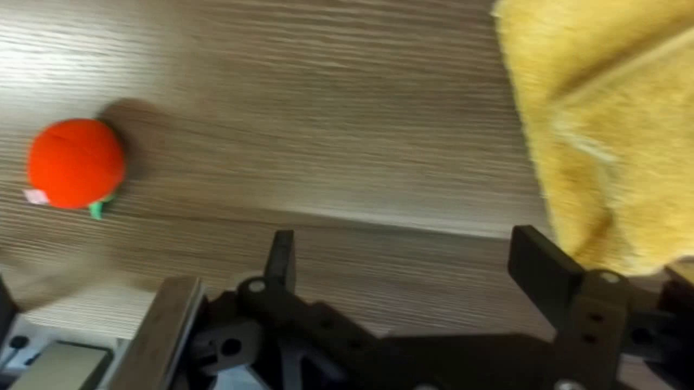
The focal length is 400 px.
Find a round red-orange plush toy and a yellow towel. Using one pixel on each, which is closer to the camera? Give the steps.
Round red-orange plush toy: pixel (76, 168), depth ~ 24.8 cm
Yellow towel: pixel (598, 53), depth ~ 18.6 cm
Compare the depths: 18.6 < 24.8
Closer to the camera: yellow towel
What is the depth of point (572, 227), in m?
0.235
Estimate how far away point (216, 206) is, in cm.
28.0
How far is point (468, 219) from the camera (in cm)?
24.8
